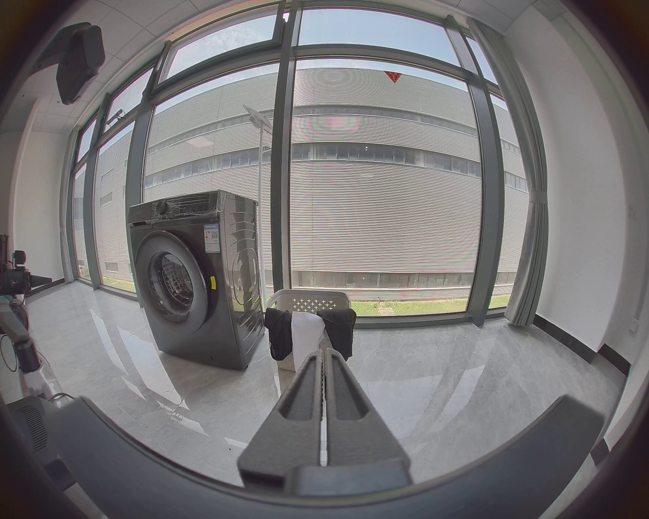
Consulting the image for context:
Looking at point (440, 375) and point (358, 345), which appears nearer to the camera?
point (440, 375)

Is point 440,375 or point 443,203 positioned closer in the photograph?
point 440,375

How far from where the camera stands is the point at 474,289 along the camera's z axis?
111.0cm

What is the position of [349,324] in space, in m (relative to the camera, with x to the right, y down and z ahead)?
(0.097, 0.250, 0.654)

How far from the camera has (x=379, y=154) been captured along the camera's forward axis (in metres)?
0.99

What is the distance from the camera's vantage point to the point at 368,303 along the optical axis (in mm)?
1180

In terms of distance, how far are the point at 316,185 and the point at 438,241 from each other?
35.65 inches

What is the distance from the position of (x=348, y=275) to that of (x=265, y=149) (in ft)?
3.31

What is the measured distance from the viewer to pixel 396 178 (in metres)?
1.02

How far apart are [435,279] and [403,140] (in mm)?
987

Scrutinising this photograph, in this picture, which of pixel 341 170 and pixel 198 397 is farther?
pixel 341 170

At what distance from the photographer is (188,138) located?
1.01 m

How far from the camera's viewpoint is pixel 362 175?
1024mm

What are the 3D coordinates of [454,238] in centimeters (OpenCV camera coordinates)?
(92.4, -14.9, 107.3)

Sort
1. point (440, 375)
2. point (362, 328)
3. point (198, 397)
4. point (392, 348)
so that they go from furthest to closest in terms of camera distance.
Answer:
point (362, 328), point (392, 348), point (440, 375), point (198, 397)

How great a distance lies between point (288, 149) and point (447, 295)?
4.917 ft

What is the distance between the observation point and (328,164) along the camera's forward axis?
40.01 inches

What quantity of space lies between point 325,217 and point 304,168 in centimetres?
34.3

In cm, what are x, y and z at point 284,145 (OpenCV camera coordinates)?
(-22.9, -66.1, 89.2)

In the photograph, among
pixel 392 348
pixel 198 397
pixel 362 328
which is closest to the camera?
pixel 198 397

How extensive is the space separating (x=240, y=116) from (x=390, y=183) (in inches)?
45.94

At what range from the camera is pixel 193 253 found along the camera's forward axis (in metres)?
0.57

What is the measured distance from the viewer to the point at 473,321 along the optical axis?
1.07 metres
